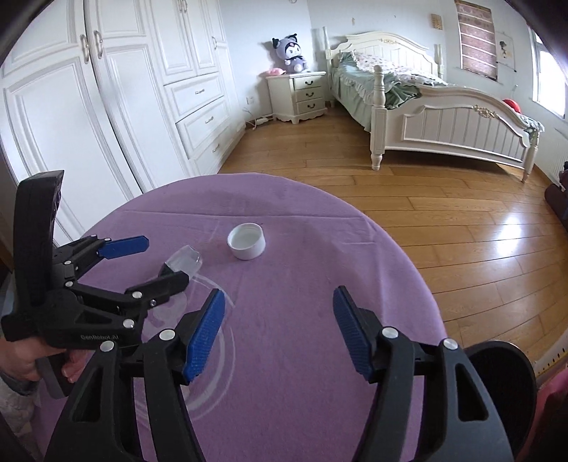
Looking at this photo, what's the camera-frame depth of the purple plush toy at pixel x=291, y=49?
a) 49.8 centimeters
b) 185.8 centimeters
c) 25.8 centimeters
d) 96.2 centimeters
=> b) 185.8 centimeters
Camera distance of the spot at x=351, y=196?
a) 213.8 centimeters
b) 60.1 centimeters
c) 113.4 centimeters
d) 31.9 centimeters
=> c) 113.4 centimeters
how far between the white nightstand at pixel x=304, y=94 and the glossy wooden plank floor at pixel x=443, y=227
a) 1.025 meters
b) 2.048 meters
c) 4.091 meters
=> b) 2.048 meters
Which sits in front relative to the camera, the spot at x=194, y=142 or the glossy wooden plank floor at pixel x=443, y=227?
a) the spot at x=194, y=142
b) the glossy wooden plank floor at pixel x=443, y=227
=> b) the glossy wooden plank floor at pixel x=443, y=227
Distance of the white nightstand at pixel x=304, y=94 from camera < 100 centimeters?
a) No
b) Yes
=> a) No
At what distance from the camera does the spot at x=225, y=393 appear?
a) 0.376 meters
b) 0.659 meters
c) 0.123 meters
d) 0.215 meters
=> c) 0.123 meters
